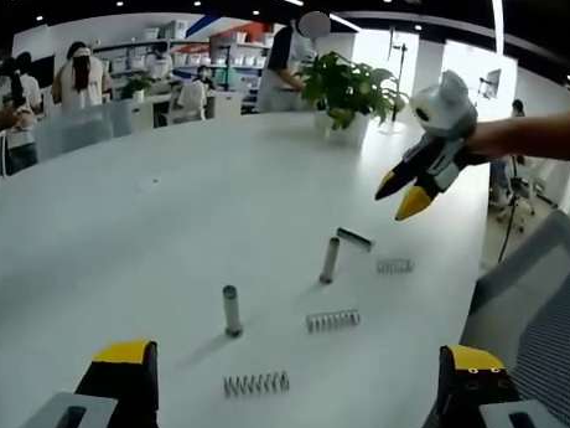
Seen from the camera, which is farther off, the spot at pixel 186,51 or the spot at pixel 162,374?
the spot at pixel 186,51
What is the depth value of the spot at pixel 330,388?
around 17.9 cm
The spot at pixel 507,355 to the spot at pixel 347,113, how far?
around 79.4 cm
Which is closest to the camera between the spot at pixel 507,355 and the spot at pixel 255,5?
the spot at pixel 507,355
What distance is the spot at pixel 347,113 from the camera at?
around 80.0 cm
Compute the depth of the spot at pixel 449,78 in camera coordinates.
around 23.9 cm
how far between the spot at pixel 186,51 and the spot at pixel 162,374
around 528.2 cm
